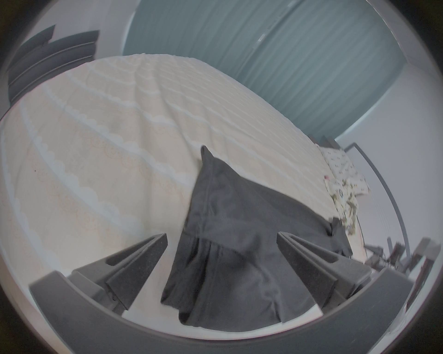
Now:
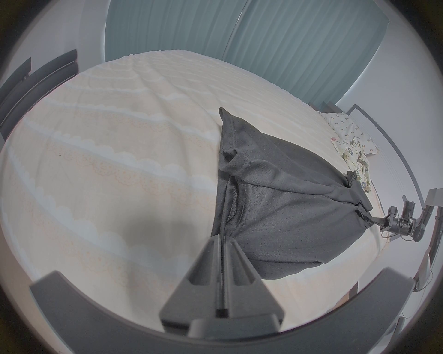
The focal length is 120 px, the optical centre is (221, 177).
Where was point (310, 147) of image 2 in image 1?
[299, 190]
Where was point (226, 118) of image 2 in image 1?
[207, 157]
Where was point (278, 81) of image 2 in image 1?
[283, 109]
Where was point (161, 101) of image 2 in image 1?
[144, 124]
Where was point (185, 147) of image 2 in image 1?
[151, 193]
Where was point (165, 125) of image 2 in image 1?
[136, 159]
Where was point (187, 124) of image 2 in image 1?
[162, 161]
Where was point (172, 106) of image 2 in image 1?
[153, 132]
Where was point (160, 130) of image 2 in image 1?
[129, 166]
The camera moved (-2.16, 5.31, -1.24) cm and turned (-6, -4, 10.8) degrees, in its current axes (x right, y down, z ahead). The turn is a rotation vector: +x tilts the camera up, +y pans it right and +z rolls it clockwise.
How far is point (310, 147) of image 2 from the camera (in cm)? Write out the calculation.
Same point in image 1: (299, 190)
Lens distortion: too large to triangulate
Estimated depth ~ 30.6 cm
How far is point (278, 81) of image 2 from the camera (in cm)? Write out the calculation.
Same point in image 1: (283, 109)
Lens distortion: too large to triangulate
Estimated depth ~ 116.7 cm
